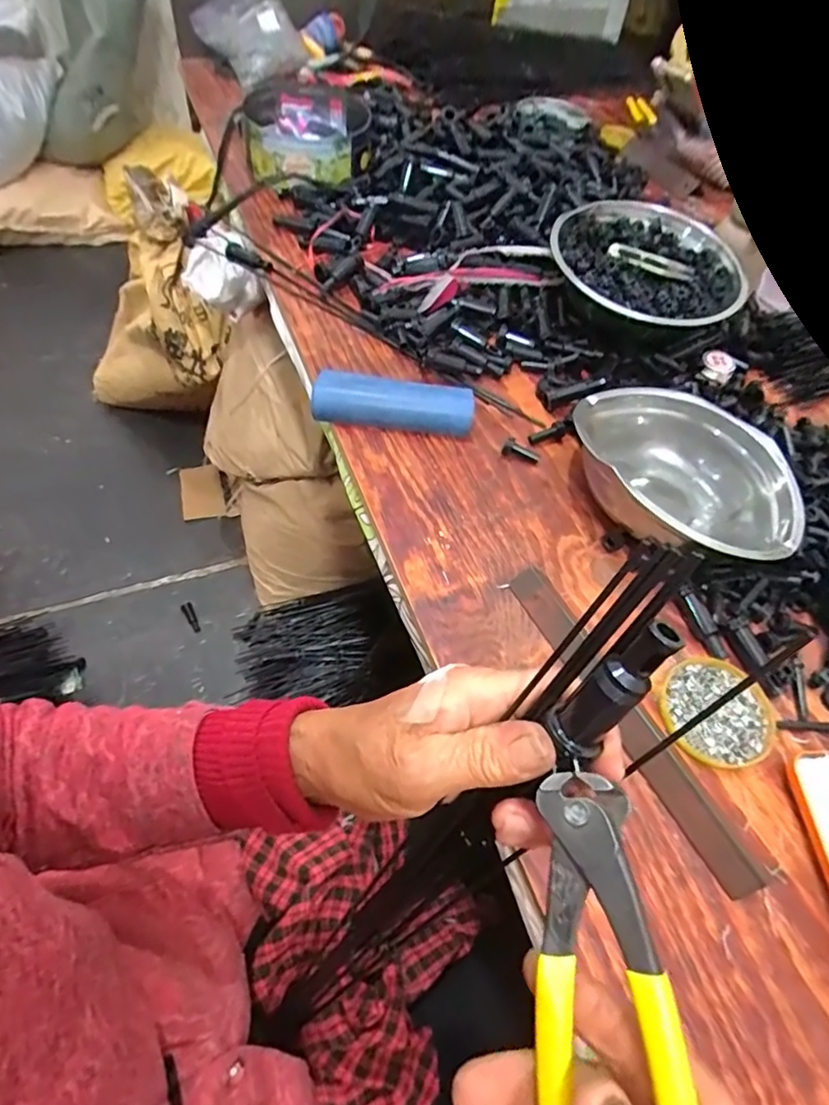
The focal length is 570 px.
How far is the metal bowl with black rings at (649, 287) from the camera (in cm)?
68.0
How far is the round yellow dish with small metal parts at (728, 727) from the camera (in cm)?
44.3
